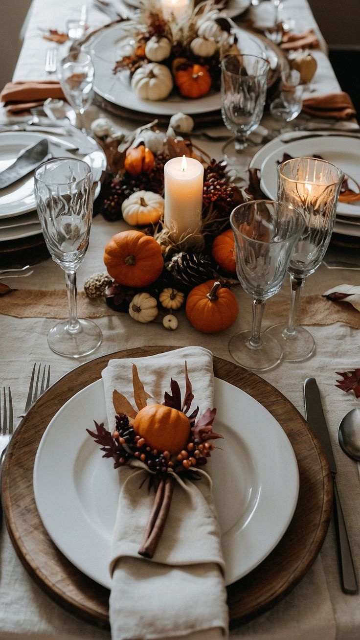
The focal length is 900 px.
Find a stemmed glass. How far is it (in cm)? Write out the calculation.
Pixel: (312, 242)
Edges: (293, 361), (314, 159)
Size in pixels = sqrt((314 - 293)^2 + (361 - 159)^2) = 203 px
Real size: about 24.3 cm
Depth = focal length * real size / size in pixels = 900 * 24.3 / 203 = 107.7 cm
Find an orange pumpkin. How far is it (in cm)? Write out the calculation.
Pixel: (133, 259)
Edges: (106, 245), (160, 272)
Size in pixels = sqrt((160 - 106)^2 + (272 - 245)^2) = 60 px
Real size: about 7.6 cm
Depth = focal length * real size / size in pixels = 900 * 7.6 / 60 = 114.0 cm
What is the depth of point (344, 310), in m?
1.162
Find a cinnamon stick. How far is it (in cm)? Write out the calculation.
Pixel: (158, 519)
Edges: (145, 557), (170, 477)
Size in pixels = sqrt((170 - 145)^2 + (557 - 477)^2) = 84 px
Real size: about 7.9 cm
Depth = focal length * real size / size in pixels = 900 * 7.9 / 84 = 84.6 cm
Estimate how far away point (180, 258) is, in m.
1.126
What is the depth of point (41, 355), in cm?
108.3
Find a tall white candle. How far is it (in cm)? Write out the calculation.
Pixel: (183, 195)
Edges: (178, 239), (184, 155)
Size in pixels = sqrt((184 - 178)^2 + (239 - 155)^2) = 84 px
Real size: about 10.7 cm
Depth = focal length * real size / size in pixels = 900 * 10.7 / 84 = 114.6 cm
